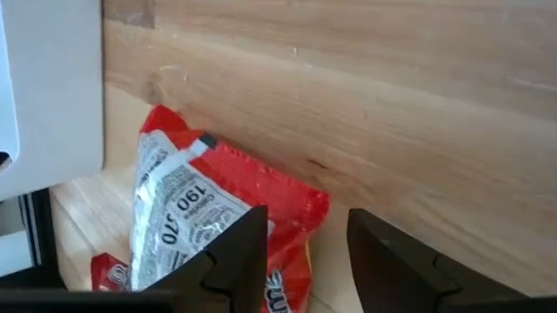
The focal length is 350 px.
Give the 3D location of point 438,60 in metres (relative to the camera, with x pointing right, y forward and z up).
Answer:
(0.042, 0.093, 0.025)

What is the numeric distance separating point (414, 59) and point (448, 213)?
1.74 inches

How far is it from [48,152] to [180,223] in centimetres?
17.3

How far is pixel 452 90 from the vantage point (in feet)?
0.30

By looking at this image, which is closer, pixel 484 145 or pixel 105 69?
pixel 484 145

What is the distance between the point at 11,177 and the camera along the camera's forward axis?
0.768 ft

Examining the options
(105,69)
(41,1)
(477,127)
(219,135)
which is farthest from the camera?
(105,69)

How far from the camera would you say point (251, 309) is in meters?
0.08

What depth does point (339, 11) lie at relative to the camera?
0.365ft

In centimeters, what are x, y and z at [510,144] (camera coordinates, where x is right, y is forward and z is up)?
(5.6, 8.5, 0.3)

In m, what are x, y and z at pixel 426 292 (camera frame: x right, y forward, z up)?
(0.026, 0.061, -0.024)

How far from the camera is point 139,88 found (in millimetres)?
219

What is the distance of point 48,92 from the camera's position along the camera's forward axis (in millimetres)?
229

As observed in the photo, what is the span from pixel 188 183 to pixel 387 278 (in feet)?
0.28

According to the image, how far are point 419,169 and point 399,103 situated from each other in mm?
20

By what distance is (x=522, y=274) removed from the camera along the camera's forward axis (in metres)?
0.09

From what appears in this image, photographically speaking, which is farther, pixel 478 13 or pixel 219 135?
pixel 219 135

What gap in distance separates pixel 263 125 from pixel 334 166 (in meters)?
0.04

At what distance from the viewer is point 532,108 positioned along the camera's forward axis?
80 mm

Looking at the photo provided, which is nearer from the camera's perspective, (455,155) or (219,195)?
(455,155)

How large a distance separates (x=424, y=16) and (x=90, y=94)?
9.21 inches

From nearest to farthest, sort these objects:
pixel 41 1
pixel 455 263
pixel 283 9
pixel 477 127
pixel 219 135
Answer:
1. pixel 455 263
2. pixel 477 127
3. pixel 283 9
4. pixel 219 135
5. pixel 41 1

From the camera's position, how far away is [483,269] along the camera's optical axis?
0.308 ft
